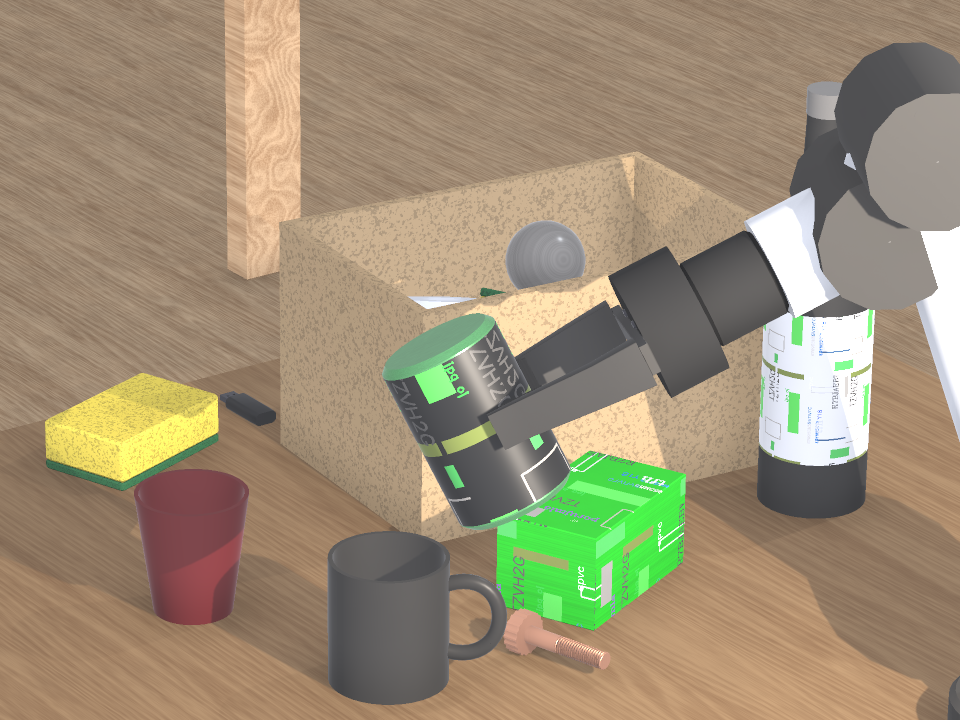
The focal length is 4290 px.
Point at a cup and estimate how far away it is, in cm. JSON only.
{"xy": [192, 542], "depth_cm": 277.1}
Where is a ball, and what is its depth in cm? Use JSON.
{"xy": [544, 255], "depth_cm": 300.6}
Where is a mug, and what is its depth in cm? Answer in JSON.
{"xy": [397, 617], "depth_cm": 267.8}
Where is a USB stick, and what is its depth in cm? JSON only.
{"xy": [248, 408], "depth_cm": 311.0}
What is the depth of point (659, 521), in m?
2.853
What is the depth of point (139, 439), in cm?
299.7
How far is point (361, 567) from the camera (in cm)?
274.1
